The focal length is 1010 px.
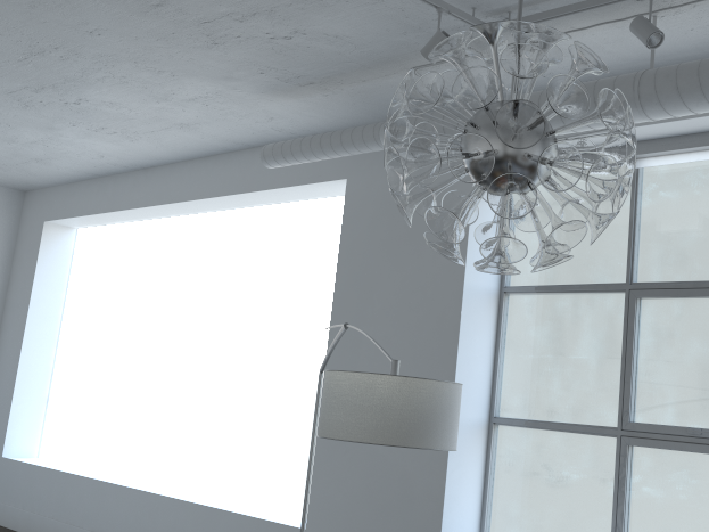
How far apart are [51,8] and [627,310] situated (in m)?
3.42

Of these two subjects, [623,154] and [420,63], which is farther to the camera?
[420,63]

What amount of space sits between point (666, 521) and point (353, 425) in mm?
14810

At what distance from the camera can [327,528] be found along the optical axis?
6360 mm

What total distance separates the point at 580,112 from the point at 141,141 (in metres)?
6.40

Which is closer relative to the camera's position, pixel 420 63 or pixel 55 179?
pixel 420 63

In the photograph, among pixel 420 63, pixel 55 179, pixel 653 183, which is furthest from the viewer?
pixel 653 183

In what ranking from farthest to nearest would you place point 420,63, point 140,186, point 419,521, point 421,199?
point 140,186 > point 419,521 > point 420,63 > point 421,199

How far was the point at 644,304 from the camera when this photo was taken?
55.1 ft

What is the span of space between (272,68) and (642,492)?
12213 mm

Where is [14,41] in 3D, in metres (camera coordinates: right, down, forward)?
(-1.95, -1.29, 5.89)

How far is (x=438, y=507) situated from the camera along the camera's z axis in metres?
5.70

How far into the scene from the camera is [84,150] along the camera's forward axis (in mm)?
8505

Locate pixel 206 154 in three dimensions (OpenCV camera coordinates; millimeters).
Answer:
(-1177, -894, 8125)

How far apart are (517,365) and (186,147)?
8892 mm

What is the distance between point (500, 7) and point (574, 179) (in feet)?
9.17

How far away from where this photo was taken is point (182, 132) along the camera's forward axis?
7.53 meters

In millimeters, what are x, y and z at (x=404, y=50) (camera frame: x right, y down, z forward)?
(263, -1133, 5256)

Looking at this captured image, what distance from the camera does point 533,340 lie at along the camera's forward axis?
15.9 meters

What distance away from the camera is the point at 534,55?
1986 millimetres

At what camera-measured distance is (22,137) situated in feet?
27.2

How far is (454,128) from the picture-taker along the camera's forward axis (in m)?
2.16

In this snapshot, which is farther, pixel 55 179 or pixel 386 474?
pixel 55 179
